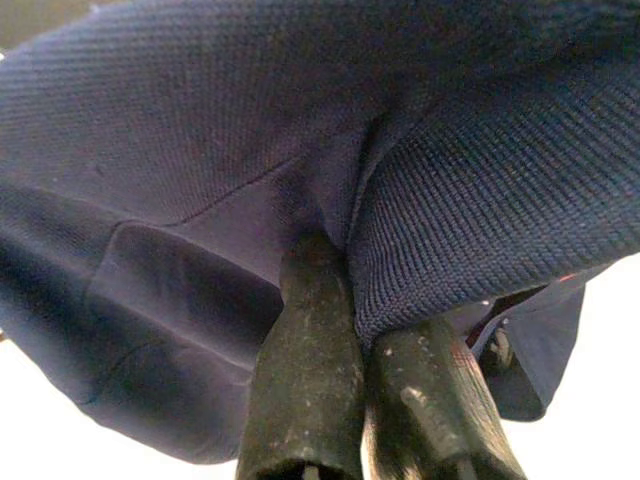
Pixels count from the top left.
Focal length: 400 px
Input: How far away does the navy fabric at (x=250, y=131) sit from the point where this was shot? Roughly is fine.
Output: Approximately 0.06 metres
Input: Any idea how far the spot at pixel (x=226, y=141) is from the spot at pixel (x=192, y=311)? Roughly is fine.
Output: Approximately 0.07 metres
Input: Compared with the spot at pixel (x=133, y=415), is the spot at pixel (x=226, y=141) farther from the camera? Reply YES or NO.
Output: NO
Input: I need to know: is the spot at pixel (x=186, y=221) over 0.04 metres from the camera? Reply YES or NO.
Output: YES
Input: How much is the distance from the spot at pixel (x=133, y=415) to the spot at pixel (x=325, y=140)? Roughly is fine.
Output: Approximately 0.13 metres
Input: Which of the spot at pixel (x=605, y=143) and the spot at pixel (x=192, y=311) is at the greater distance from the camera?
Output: The spot at pixel (x=192, y=311)
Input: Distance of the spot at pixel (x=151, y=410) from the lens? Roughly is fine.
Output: Approximately 0.15 metres
